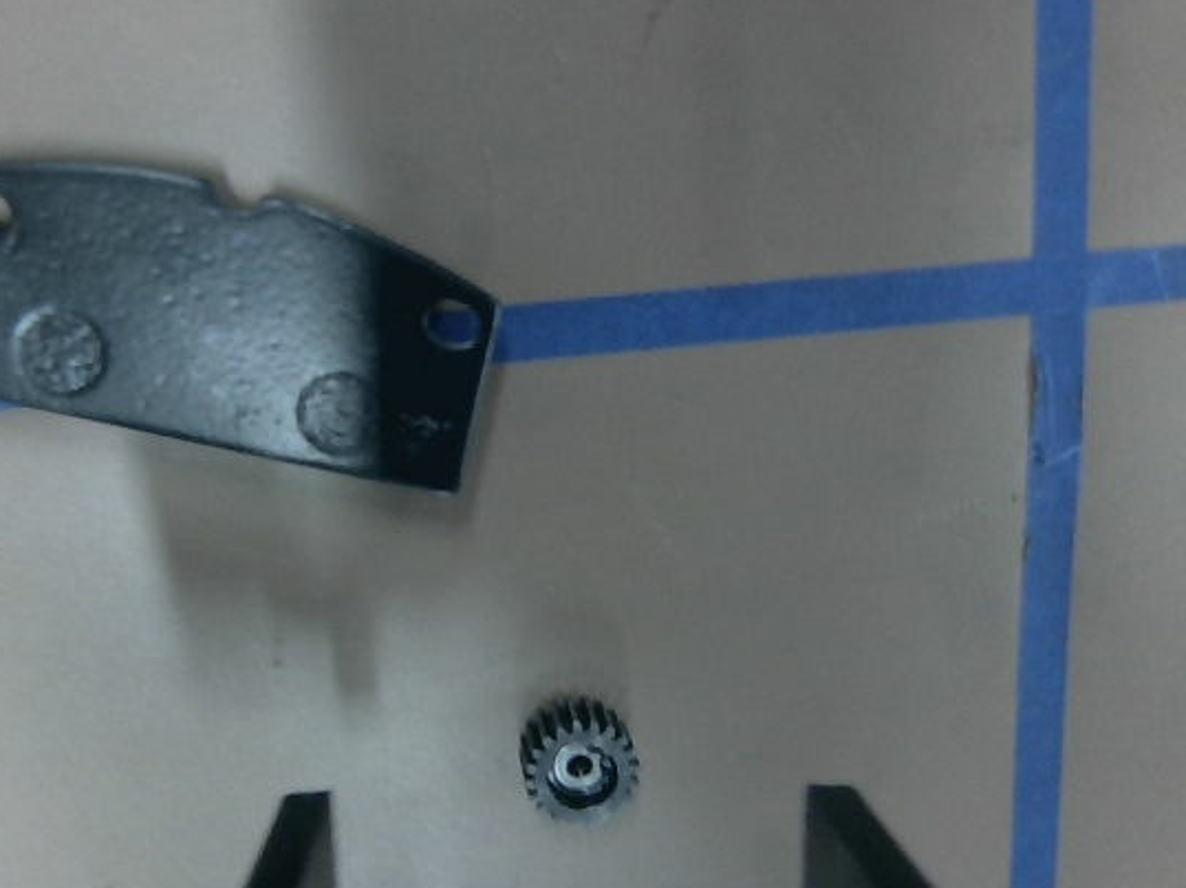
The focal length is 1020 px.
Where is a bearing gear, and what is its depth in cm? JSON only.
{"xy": [576, 743], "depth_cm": 19.3}
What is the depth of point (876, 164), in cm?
17.7
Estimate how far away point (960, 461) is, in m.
0.191
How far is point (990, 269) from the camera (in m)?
0.183
